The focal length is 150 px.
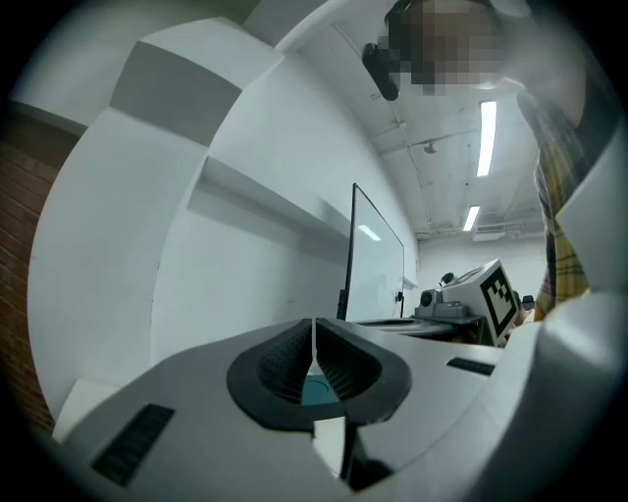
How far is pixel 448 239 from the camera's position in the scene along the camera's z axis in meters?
3.436

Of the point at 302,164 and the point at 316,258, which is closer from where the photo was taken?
the point at 302,164

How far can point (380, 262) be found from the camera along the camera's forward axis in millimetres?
893

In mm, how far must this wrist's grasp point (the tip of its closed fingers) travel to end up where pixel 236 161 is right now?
562

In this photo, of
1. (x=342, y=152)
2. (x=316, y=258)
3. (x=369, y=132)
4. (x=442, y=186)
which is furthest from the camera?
(x=442, y=186)

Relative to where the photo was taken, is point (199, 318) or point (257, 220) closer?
point (199, 318)

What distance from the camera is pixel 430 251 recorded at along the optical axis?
12.192ft

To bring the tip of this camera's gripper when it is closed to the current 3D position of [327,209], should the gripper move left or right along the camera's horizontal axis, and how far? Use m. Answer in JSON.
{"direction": "right", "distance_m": 0.066}

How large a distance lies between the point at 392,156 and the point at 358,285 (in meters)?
2.083

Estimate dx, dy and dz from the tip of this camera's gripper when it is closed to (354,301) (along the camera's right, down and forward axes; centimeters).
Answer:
(17.1, 17.5, 50.5)

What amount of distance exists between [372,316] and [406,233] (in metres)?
2.562

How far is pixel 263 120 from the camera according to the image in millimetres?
529

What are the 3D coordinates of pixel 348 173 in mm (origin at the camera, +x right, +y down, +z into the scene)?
(275, -595, 1066)

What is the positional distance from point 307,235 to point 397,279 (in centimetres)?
94.0

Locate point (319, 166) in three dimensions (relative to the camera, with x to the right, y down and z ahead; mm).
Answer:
(34, -486, 799)

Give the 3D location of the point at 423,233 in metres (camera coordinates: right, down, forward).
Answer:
(3.061, -0.431, 3.584)

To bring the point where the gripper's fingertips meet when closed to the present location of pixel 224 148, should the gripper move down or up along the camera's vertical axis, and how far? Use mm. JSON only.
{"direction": "up", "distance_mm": 398}

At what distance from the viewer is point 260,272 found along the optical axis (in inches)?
25.46

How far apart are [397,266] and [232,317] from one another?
1.326 meters

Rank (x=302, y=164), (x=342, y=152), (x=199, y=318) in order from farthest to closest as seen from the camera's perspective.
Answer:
1. (x=342, y=152)
2. (x=302, y=164)
3. (x=199, y=318)

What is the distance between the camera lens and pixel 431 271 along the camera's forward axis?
11.680 ft

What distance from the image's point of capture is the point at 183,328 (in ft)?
1.290

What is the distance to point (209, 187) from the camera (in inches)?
19.79

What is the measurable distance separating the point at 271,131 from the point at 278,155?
0.423ft

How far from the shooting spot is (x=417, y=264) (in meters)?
3.568

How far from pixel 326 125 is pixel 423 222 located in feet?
11.196

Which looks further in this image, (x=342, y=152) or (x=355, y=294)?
(x=342, y=152)
